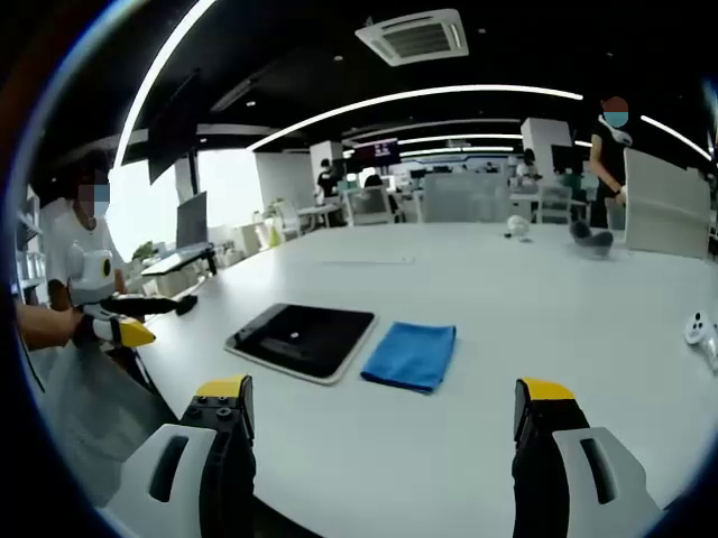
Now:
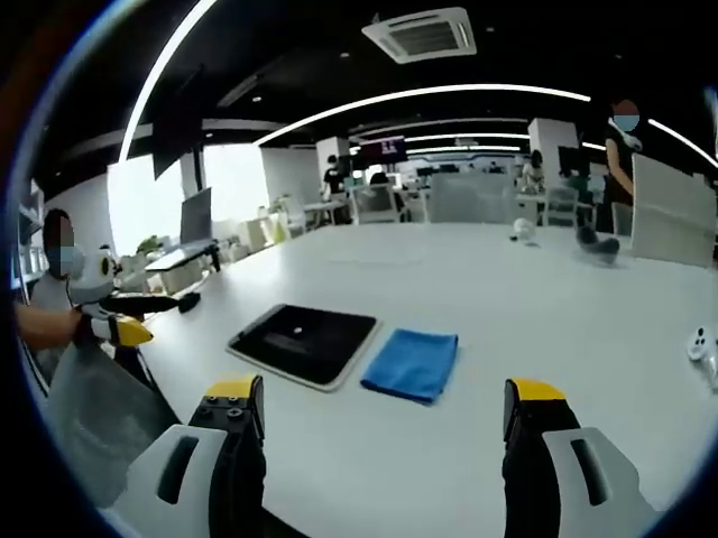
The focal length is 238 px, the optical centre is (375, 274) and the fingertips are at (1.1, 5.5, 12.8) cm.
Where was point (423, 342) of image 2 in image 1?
[421, 334]
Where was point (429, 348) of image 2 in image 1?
[427, 339]
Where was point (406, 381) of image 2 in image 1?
[405, 372]
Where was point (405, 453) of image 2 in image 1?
[406, 443]
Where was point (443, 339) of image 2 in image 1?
[441, 330]
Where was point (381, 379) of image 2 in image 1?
[381, 370]
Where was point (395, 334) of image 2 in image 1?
[393, 327]
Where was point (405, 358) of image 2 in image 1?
[404, 350]
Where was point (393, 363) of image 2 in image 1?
[392, 355]
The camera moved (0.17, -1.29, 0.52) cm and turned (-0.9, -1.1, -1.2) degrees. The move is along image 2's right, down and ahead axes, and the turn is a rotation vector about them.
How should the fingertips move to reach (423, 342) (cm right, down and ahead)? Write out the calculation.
In image 1: (421, 334)
Lens distortion: small
Corrected for the turn = (421, 334) rotated by (0.9, 1.1, 1.2) degrees = (424, 331)
Disparity in y = 331 - 342 = -11 px
Pixels from centre = 331 - 274 = 57 px
Depth = (focal length * move down - pixels from centre * move ahead) / disparity = (238 * (-1.29) - 57 * 0.52) / (-11) = (-307.02 - 29.64) / (-11) = -336.66 / (-11) = 30.6 cm
Right of the camera: about 6.5 cm
Down from the camera: about 9.1 cm
Offset = (right, down, depth) - fingertips = (6.5, 9.1, 30.6) - (1.1, 5.5, 12.8) = (5.4, 3.6, 17.8) cm
Between the fingers? no
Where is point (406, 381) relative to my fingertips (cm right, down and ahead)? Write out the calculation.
In image 1: (405, 372)
Lens distortion: too large to triangulate
Estimated depth: about 24.6 cm
Right of the camera: about 3.5 cm
Down from the camera: about 12.0 cm
Offset = (right, down, depth) - fingertips = (3.5, 12.0, 24.6) - (1.1, 5.5, 12.8) = (2.4, 6.5, 11.8) cm
Between the fingers? no
